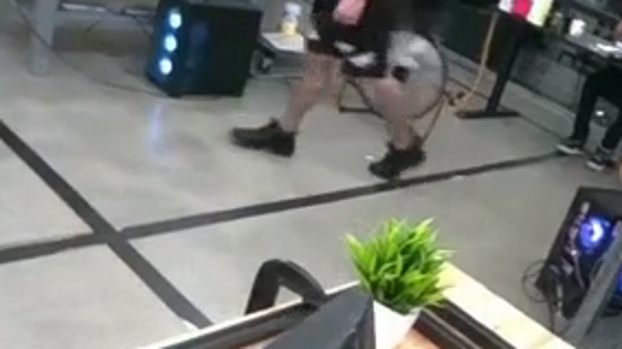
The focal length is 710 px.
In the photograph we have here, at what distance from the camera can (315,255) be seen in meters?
3.061

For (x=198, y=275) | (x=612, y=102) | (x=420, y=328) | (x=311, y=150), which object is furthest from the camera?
(x=612, y=102)

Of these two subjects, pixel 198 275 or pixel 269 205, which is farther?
pixel 269 205

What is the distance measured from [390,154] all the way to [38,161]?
1905 mm

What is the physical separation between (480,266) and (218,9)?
7.000 feet

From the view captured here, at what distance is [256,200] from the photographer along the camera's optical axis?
3419 mm

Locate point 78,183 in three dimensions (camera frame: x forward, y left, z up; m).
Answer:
(3.133, 0.926, -0.041)

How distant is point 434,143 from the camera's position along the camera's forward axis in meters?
4.875

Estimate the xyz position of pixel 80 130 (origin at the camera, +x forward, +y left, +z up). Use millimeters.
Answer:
(3595, 1050, 200)

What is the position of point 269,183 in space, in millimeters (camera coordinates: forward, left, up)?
(3641, 189, -46)

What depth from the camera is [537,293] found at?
10.594 ft

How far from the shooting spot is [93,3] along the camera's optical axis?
15.354 ft

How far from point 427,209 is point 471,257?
1.642 ft

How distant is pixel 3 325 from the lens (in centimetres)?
221.6

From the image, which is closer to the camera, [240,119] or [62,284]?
[62,284]

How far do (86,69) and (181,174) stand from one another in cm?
130.6

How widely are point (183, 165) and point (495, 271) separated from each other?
1578 mm

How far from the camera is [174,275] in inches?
105.13

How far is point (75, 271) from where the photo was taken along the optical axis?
2.555 m

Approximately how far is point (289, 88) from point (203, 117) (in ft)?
3.699

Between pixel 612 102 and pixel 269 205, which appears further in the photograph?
pixel 612 102

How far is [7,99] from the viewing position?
12.176 feet

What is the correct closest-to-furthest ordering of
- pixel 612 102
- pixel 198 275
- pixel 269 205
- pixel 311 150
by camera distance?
pixel 198 275
pixel 269 205
pixel 311 150
pixel 612 102
